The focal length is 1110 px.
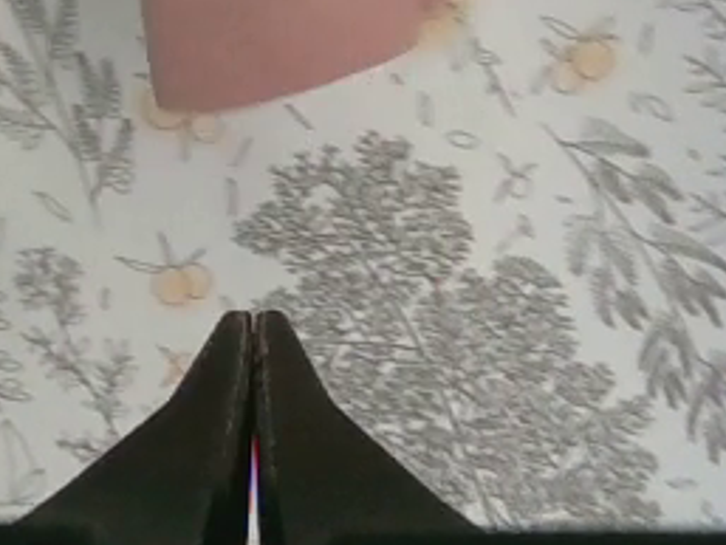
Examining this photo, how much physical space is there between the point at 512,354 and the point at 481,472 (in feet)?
0.121

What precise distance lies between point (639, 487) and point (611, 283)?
0.064m

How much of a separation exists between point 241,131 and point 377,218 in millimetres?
42

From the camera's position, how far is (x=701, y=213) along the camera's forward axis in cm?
29.8

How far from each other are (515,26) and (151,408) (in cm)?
13.8

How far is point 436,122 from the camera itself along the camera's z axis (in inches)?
11.04

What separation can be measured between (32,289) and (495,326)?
0.403 feet

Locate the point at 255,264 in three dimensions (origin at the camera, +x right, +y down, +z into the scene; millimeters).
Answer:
(-28, -2, 289)

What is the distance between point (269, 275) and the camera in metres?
0.290

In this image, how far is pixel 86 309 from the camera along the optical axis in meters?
0.288

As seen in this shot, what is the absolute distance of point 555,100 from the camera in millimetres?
282

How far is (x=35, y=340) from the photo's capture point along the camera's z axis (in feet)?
0.950

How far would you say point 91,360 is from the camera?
293 millimetres

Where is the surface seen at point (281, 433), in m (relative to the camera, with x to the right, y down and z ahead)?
(-0.007, 0.014, 0.099)

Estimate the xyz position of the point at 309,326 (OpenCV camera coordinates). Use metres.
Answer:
(-0.015, 0.014, 0.297)

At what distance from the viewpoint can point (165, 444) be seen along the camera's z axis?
9.6 centimetres

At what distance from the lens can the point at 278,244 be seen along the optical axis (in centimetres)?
28.7

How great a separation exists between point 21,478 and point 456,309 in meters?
0.128
